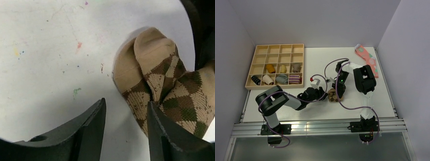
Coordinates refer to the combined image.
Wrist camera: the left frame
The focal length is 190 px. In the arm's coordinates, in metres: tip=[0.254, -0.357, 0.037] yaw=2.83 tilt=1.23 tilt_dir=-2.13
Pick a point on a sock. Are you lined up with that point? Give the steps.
Sock: at (173, 91)
Going straight down, the gripper lands at: (111, 108)
Offset right in the picture ≈ 0.053 m
Offset up in the picture ≈ 0.018 m
Picture right, in the arm's axes = (cos(yaw), sin(yaw)) = (cos(2.83), sin(2.83)) = (-0.952, 0.307)
Picture up, in the arm's axes = (-sin(yaw), cos(yaw)) = (-0.307, -0.952)
Move = offset right × picture right + offset up × picture up = 0.053 × (-0.952, 0.307) + 0.018 × (-0.307, -0.952) = (-0.056, -0.001) m
Target = tip + move = (0.254, -0.357) + (-0.056, -0.001) = (0.198, -0.358) m
Distance to move = √((-0.056)² + (-0.001)²) = 0.056 m
Lined up (within 0.02 m)? 0.056 ≥ 0.02, so no
